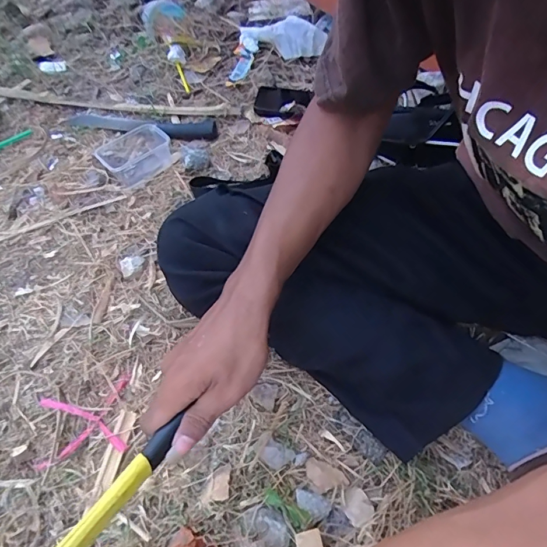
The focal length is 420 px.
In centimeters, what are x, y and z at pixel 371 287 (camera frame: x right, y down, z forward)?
(9.6, 1.3, 41.0)

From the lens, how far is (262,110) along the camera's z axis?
2.392 ft

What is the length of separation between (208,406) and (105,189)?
0.475 metres

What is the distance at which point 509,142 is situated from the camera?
10.54 inches

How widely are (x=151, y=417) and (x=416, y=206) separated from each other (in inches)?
12.47

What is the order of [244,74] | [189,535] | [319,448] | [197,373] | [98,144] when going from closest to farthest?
[197,373]
[189,535]
[319,448]
[98,144]
[244,74]

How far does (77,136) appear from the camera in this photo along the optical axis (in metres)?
0.739

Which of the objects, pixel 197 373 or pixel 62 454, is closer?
pixel 197 373

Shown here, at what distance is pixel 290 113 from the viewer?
713 millimetres

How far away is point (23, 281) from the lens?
1.860 ft

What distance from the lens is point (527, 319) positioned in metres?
0.396

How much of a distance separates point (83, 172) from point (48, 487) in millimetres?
474

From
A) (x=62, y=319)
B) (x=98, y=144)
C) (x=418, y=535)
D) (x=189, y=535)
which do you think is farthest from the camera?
(x=98, y=144)

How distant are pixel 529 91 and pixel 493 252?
0.659 ft

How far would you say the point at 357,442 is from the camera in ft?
1.350

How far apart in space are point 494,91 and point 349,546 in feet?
1.219

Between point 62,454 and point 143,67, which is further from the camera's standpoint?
point 143,67

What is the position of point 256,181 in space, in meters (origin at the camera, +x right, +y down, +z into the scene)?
(-0.026, -0.138, 0.629)

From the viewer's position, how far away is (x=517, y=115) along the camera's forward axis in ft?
0.859

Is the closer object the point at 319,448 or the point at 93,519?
the point at 93,519

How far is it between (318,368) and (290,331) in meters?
0.049

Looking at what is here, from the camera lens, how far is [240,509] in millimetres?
380

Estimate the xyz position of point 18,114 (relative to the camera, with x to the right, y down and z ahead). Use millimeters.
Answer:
(-476, -298, 786)
